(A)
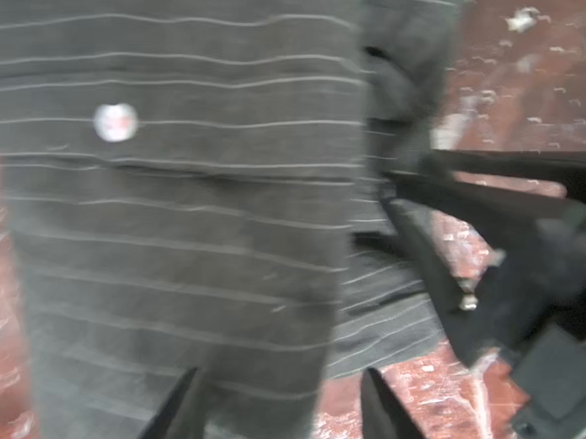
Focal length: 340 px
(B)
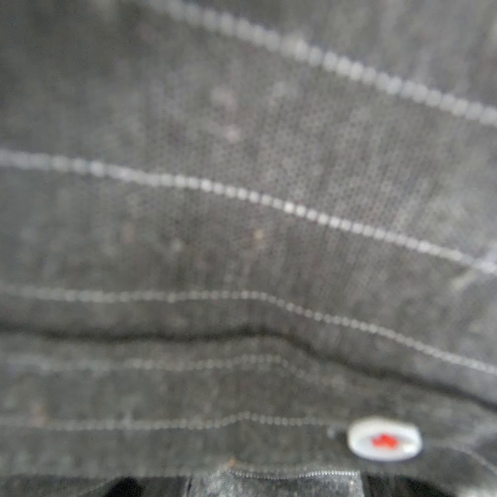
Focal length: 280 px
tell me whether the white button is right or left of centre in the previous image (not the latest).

Left.

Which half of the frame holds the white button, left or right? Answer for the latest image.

Right.

